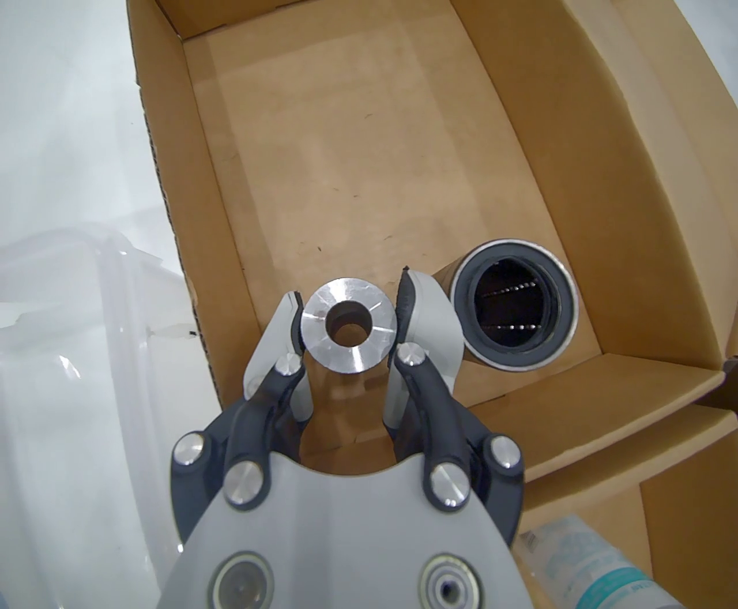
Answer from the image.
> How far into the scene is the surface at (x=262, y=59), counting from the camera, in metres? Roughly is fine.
0.19 metres
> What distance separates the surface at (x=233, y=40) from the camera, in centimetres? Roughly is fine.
19 centimetres
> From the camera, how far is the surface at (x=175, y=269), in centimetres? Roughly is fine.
18 centimetres
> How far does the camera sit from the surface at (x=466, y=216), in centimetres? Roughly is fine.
18 centimetres
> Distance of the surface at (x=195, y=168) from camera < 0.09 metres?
no
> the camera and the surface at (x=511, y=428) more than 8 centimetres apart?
yes
